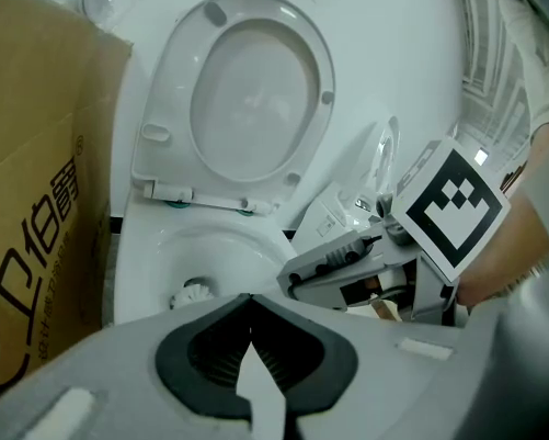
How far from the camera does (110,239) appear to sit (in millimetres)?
437

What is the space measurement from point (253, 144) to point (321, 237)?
65.6 centimetres

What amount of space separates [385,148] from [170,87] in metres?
1.05

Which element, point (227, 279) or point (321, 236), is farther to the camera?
point (321, 236)

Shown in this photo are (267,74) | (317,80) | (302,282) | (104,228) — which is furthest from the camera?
(104,228)

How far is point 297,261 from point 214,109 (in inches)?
10.25

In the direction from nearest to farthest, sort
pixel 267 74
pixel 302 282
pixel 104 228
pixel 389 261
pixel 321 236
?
pixel 389 261
pixel 302 282
pixel 267 74
pixel 104 228
pixel 321 236

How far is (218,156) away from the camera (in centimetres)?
27.7

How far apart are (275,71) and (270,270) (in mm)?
426

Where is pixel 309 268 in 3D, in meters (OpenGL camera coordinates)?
(0.035, -0.047, -0.161)

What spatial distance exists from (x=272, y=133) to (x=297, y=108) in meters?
0.08

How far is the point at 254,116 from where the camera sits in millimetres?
271

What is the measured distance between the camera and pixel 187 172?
25.5cm

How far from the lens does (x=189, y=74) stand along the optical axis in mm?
160

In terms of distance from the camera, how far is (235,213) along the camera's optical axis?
0.38 m

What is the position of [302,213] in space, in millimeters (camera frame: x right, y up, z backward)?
(174, 40, -1016)

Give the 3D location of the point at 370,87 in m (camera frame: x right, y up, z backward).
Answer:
(0.478, 0.609, -0.613)

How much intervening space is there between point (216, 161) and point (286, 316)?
0.28 meters

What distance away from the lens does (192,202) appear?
298mm

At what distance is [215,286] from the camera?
415 mm

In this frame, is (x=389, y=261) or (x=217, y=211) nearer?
(x=389, y=261)

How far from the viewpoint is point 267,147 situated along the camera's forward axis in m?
0.32

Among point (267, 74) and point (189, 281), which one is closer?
point (267, 74)
